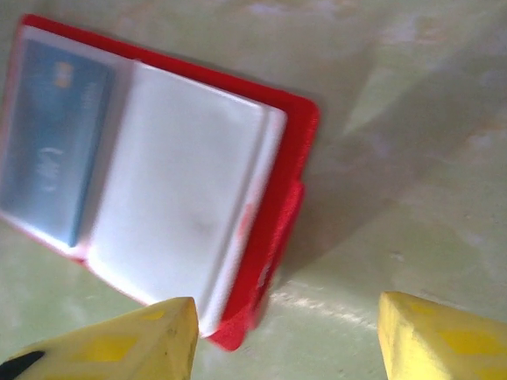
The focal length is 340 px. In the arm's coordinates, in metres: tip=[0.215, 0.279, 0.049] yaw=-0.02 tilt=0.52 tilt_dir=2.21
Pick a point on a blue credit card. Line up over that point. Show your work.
Blue credit card: pixel (59, 108)
Where the gripper would land: (321, 269)
Gap right in the picture ≈ -0.115 m
Gap up in the picture ≈ 0.070 m
Picture right, in the arm's axes = (cos(yaw), sin(yaw)) = (cos(-0.02), sin(-0.02)) = (1.000, -0.020)
Picture up, in the arm's axes = (-sin(yaw), cos(yaw)) = (0.020, 1.000)
Move = gap right × picture right + gap up × picture up = -0.115 × (1.000, -0.020) + 0.070 × (0.020, 1.000) = (-0.114, 0.072) m
Goal = tip + move = (0.215, 0.279) + (-0.114, 0.072) = (0.101, 0.351) m
Distance to move = √((-0.114)² + 0.072²) = 0.135 m
Lined up to begin with (within 0.02 m)? 0.135 ≥ 0.02, so no
